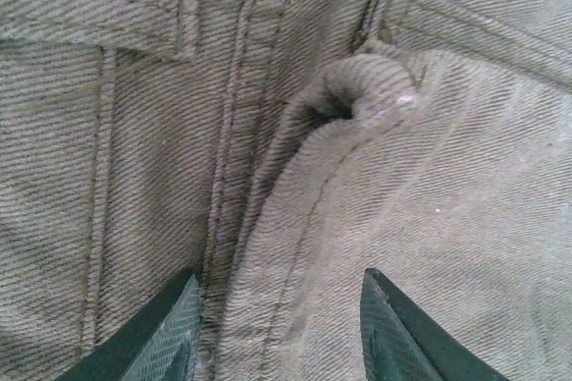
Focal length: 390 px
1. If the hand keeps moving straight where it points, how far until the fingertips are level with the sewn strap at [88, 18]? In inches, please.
0.3 inches.
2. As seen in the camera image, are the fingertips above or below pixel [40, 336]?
Above.
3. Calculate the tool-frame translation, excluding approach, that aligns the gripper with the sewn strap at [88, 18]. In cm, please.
Left 3.8 centimetres and up 6.3 centimetres.
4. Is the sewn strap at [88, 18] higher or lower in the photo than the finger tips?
Higher.
